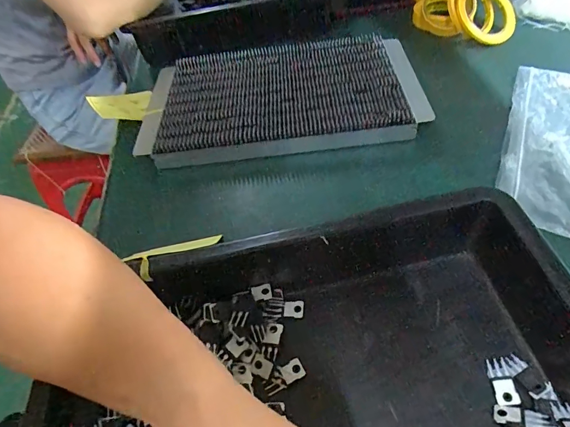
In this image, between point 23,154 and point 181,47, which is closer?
point 181,47

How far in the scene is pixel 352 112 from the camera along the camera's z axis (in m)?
0.489

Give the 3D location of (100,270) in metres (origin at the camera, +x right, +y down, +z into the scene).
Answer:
(-0.118, 0.037, 0.257)

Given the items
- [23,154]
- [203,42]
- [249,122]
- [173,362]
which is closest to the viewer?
[173,362]

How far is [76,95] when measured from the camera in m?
0.883

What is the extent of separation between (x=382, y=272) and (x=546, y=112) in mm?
343

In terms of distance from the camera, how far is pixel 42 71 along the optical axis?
87.1cm

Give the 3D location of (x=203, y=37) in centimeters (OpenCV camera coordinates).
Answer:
(-15.2, -33.3, 73.8)

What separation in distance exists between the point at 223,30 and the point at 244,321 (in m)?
0.620

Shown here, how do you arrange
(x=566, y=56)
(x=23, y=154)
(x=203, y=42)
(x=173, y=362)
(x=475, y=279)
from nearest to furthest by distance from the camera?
(x=173, y=362)
(x=475, y=279)
(x=566, y=56)
(x=203, y=42)
(x=23, y=154)

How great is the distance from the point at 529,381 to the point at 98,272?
0.314m

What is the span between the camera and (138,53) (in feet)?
2.490

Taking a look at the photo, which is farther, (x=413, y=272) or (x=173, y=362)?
(x=413, y=272)

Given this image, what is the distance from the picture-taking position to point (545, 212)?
377 millimetres

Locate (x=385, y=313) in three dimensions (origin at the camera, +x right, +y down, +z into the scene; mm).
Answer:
(89, 89, 333)

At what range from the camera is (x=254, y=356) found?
0.314 metres

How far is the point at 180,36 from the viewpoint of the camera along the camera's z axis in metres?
0.722

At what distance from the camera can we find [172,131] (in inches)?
19.82

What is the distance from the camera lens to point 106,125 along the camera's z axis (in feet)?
3.023

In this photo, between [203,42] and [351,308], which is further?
[203,42]

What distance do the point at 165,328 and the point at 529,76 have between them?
57.4 cm

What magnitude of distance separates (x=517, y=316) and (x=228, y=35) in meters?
0.715

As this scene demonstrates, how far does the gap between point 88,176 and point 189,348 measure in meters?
0.942
